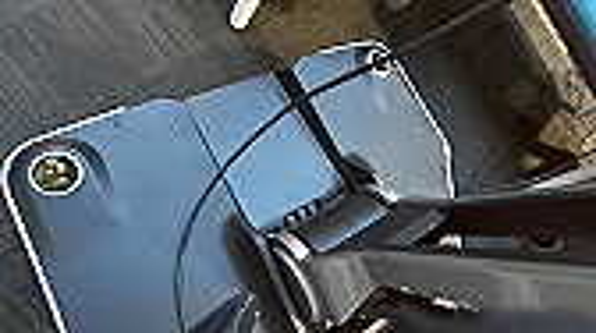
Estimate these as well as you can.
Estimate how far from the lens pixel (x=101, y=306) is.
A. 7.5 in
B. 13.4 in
B.
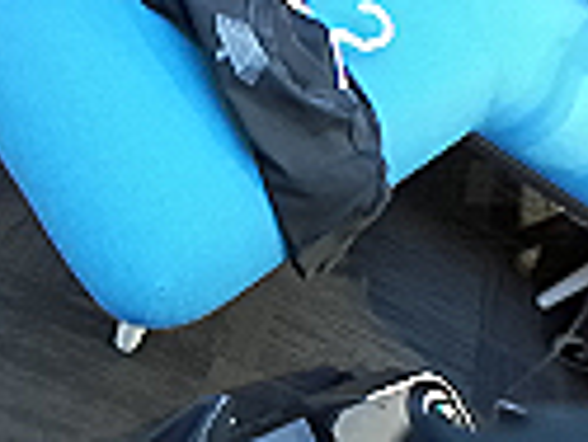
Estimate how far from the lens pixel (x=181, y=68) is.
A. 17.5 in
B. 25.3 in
A.
